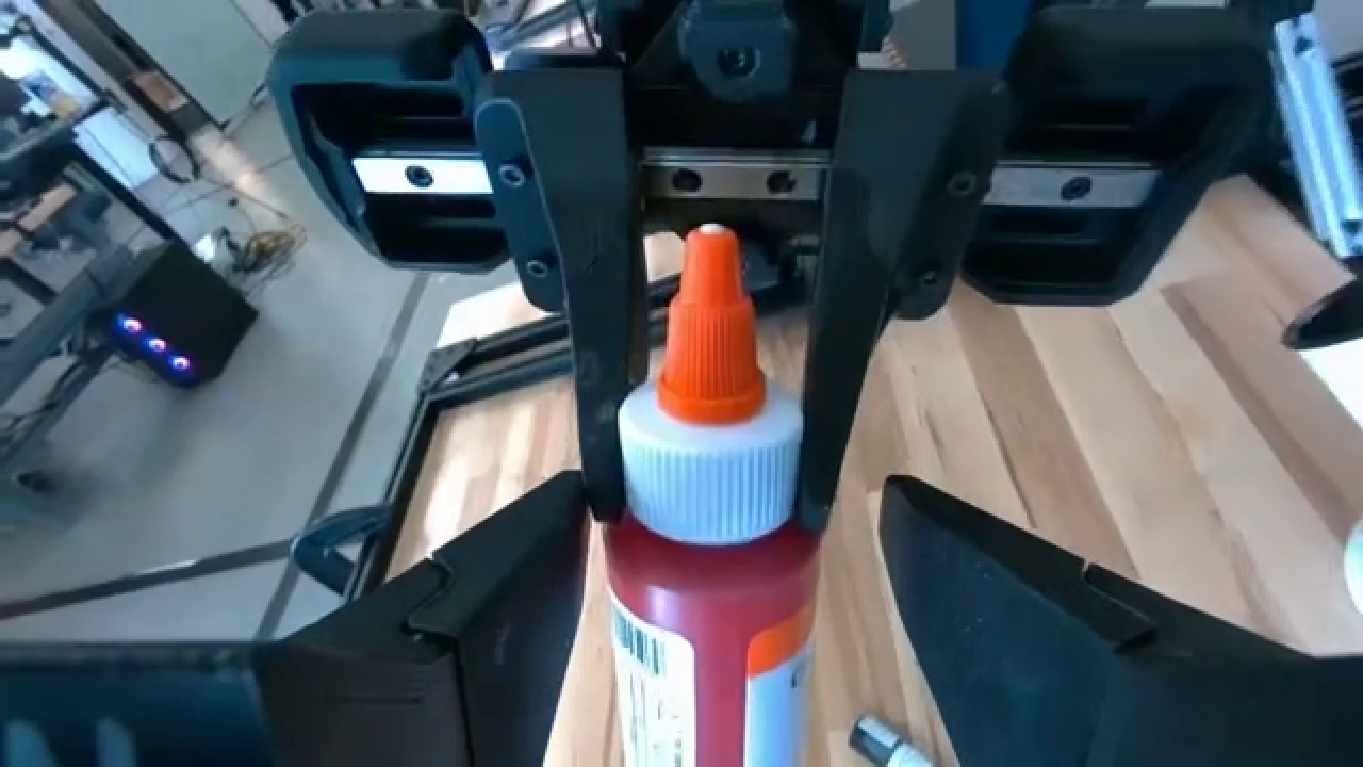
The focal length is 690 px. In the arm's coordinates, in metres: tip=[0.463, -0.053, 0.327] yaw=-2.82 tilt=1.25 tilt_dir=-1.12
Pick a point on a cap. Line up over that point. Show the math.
Cap: at (712, 425)
Where the gripper would land: (749, 510)
Gap right in the image ≈ 0.004 m
Gap up in the image ≈ -0.008 m, ignoring height (the point only appears above the landing spot because of the viewpoint)
Image right, in the arm's axes = (cos(yaw), sin(yaw)) = (cos(-2.82), sin(-2.82)) = (-0.949, -0.316)
Image up, in the arm's axes = (-sin(yaw), cos(yaw)) = (0.316, -0.949)
Move = gap right · image right + gap up · image up = 0.004 · (-0.949, -0.316) + (-0.008) · (0.316, -0.949) = (-0.006, 0.006) m
Goal = tip + move = (0.463, -0.053) + (-0.006, 0.006) = (0.457, -0.047) m
Length of the move = √((-0.006)² + 0.006²) = 0.008 m
Lined up before the move (within 0.02 m)? 0.008 < 0.02, so yes
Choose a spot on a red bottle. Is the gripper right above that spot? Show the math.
Red bottle: at (712, 557)
Where the gripper would land: (749, 510)
Gap right in the image ≈ -0.002 m
Gap up in the image ≈ -0.017 m
Image right, in the arm's axes = (cos(yaw), sin(yaw)) = (cos(-2.82), sin(-2.82)) = (-0.949, -0.316)
Image up, in the arm's axes = (-sin(yaw), cos(yaw)) = (0.316, -0.949)
Move = gap right · image right + gap up · image up = -0.002 · (-0.949, -0.316) + (-0.017) · (0.316, -0.949) = (-0.003, 0.017) m
Goal = tip + move = (0.463, -0.053) + (-0.003, 0.017) = (0.460, -0.036) m
Length of the move = √((-0.003)² + 0.017²) = 0.017 m
Lined up (within 0.02 m)? 0.017 < 0.02, so yes
